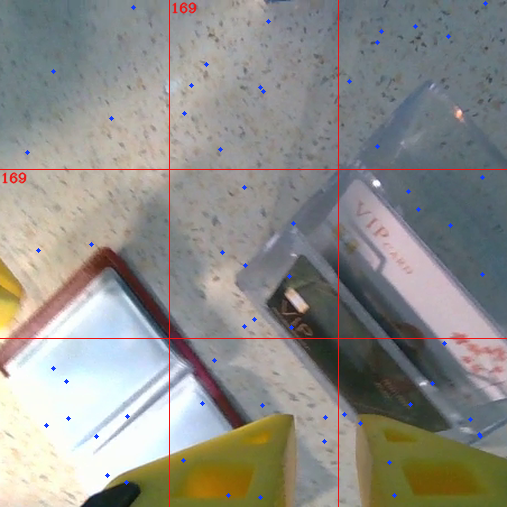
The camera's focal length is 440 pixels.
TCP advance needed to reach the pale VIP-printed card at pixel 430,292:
0.07 meters
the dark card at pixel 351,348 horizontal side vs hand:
Right
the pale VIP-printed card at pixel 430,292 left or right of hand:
Right
